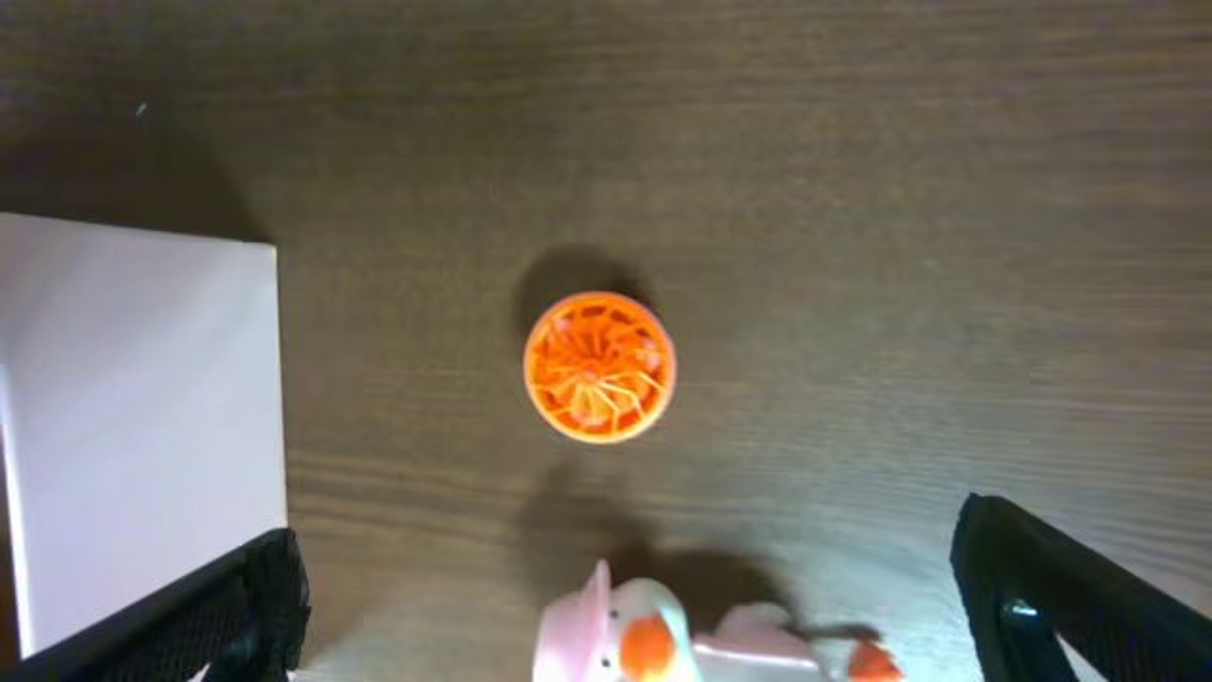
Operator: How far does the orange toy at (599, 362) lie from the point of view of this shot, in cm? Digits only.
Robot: 20.9
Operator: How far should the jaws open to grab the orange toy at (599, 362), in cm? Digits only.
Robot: 5.2
